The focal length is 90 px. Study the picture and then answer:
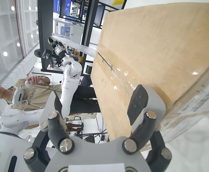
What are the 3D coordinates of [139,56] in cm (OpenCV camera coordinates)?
(5.3, -4.4, 13.3)

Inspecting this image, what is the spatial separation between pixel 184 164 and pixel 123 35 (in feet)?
1.05

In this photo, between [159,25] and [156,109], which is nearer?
[156,109]

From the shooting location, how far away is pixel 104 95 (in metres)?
0.24

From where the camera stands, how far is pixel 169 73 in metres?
0.09

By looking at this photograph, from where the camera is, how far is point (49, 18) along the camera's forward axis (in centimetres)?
64.8

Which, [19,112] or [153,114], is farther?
[19,112]

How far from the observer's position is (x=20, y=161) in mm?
317

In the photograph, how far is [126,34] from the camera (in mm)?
162

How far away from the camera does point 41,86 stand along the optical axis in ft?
2.88

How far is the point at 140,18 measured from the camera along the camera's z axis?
131 mm

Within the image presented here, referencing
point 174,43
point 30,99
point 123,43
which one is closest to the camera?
point 174,43

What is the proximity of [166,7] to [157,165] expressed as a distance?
0.521 ft

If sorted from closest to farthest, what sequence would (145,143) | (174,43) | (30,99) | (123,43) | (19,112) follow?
(145,143)
(174,43)
(123,43)
(19,112)
(30,99)

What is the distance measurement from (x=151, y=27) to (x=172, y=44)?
44mm

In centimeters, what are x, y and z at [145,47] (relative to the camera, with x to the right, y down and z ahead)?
(5.8, -5.4, 12.3)

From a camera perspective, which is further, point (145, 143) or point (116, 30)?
point (116, 30)

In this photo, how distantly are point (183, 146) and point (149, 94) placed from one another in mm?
219

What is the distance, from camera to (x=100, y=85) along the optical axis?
0.26 meters

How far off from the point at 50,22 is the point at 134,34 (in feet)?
2.92

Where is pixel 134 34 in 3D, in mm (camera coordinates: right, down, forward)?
(50, -86, 144)

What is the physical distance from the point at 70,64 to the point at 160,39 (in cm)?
53.4

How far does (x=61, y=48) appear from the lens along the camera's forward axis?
51.5 centimetres
